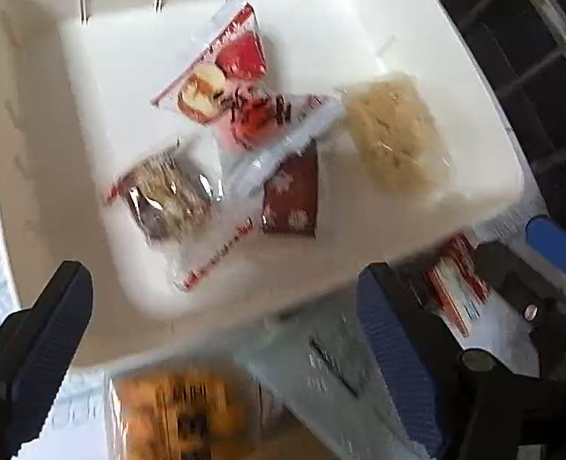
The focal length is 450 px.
Looking at the spot at pixel 395,374 and the spot at pixel 234,238, the one further back is the spot at pixel 234,238.
The photo places the spot at pixel 53,435 at a depth of 9.1 inches.
Between the spot at pixel 294,225 and the spot at pixel 314,438, the more distant from the lens is the spot at pixel 294,225.
